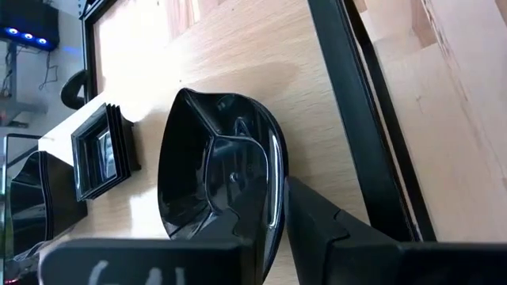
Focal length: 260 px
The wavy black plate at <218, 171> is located 61 millimeters from the end effector's fingertips.
